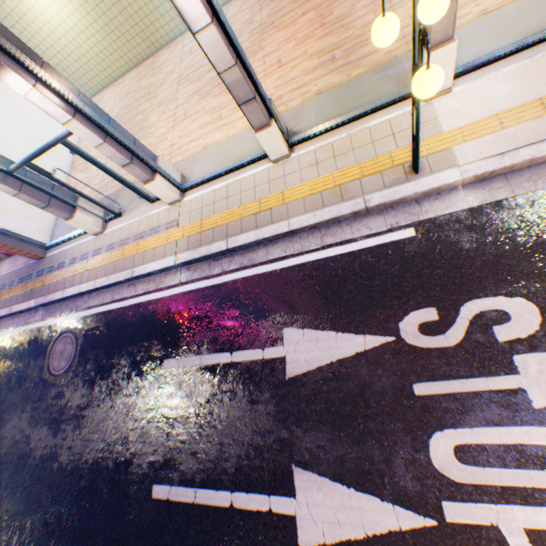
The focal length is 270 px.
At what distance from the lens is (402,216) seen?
443cm

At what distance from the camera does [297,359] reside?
14.5 ft

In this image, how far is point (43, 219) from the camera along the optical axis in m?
9.07

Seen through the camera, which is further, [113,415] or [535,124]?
[113,415]

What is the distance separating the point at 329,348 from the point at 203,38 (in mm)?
4743

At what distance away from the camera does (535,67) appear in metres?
4.07

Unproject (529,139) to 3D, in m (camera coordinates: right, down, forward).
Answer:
(3.57, -1.86, 3.80)

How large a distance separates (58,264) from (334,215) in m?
8.53

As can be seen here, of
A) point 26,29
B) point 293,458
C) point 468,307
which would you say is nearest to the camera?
point 468,307

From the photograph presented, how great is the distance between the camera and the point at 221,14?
367 cm

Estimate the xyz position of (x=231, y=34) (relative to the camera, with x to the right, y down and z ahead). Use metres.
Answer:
(-0.59, -3.38, 3.87)

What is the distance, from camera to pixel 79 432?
601cm

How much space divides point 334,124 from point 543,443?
555cm

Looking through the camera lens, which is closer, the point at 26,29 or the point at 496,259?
the point at 496,259

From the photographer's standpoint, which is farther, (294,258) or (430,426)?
(294,258)

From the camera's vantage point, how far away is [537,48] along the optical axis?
13.6 ft

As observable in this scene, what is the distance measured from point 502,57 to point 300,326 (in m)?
5.33

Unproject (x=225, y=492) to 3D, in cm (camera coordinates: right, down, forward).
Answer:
(-74, 342, 425)

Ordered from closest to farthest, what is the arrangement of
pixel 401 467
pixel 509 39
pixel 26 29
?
pixel 401 467 < pixel 509 39 < pixel 26 29

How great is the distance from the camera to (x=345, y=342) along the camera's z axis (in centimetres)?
420

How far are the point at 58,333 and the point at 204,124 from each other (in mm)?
7045

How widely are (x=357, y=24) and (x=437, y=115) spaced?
3429 mm

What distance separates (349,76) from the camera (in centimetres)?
567
